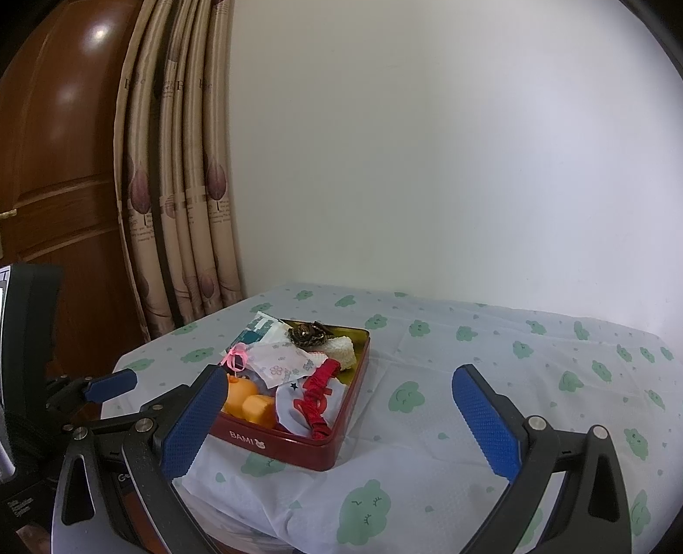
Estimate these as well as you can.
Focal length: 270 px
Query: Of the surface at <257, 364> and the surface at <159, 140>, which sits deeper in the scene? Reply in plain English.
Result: Of the surface at <257, 364> and the surface at <159, 140>, the camera is farther from the surface at <159, 140>.
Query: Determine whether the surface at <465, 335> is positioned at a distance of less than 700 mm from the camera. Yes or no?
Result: yes
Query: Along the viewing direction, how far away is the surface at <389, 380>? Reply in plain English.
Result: From the viewpoint of this photo, the surface at <389, 380> is 365 mm away.
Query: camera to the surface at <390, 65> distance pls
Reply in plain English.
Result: The surface at <390, 65> lies at roughly 519 mm from the camera.
